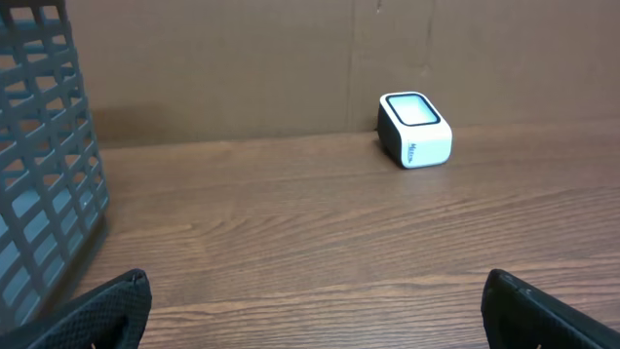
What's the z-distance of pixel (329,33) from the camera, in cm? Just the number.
55.0
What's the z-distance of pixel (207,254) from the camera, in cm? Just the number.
34.4
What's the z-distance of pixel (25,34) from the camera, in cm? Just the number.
23.8
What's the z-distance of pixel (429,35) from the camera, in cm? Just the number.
57.0
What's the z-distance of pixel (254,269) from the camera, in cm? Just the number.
32.6
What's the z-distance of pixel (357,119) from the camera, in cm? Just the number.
63.1
